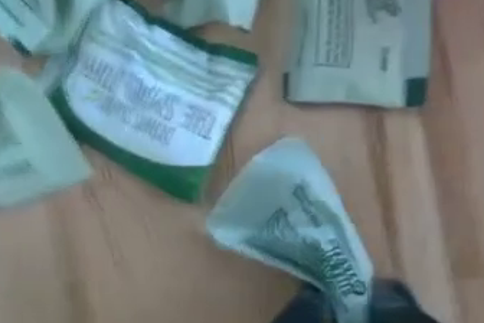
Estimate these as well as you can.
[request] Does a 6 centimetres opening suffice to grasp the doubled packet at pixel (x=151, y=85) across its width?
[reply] Yes.
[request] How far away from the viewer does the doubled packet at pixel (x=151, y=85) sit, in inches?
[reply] 4.1
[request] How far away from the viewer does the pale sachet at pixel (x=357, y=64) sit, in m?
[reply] 0.102
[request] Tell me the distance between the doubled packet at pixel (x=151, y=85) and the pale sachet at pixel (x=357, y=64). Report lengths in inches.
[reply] 1.8
